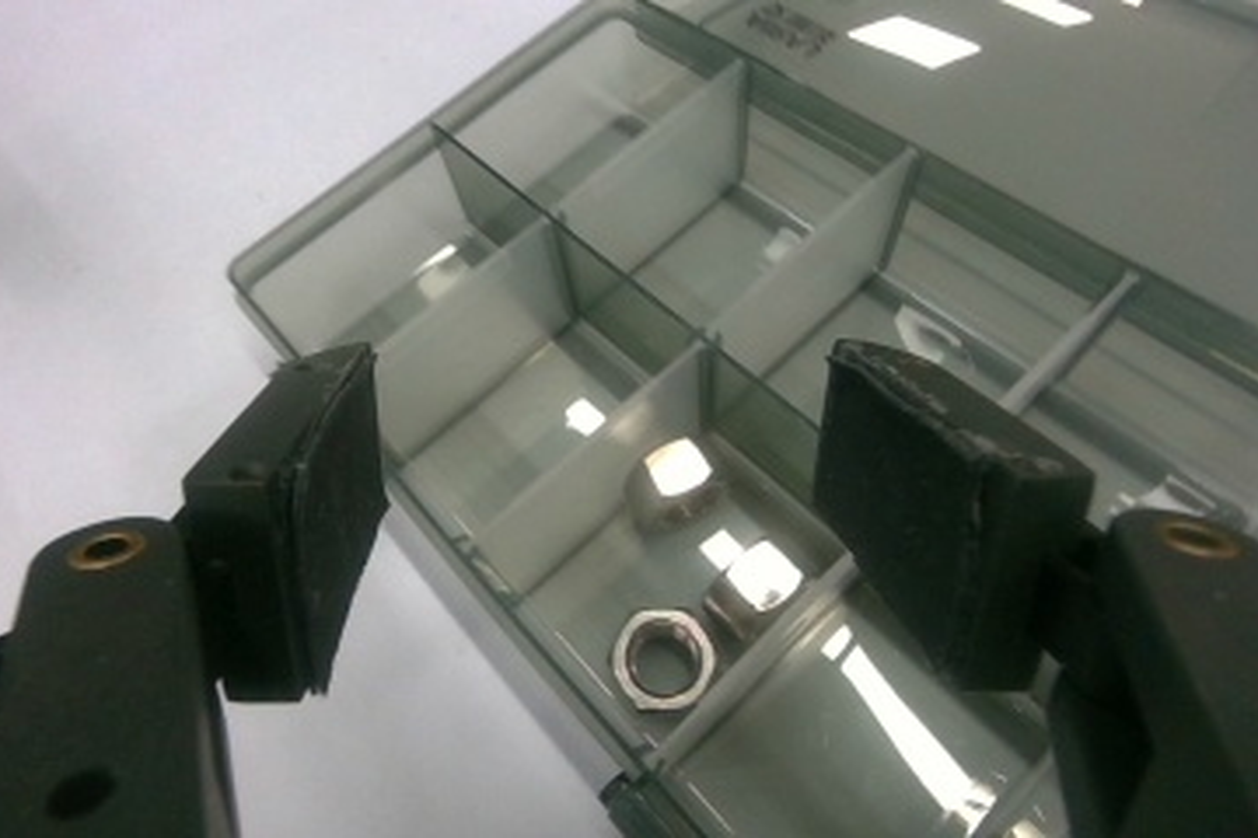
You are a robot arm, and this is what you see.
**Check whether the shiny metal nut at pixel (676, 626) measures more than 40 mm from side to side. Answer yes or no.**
no

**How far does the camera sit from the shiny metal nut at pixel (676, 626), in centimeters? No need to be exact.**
16 cm

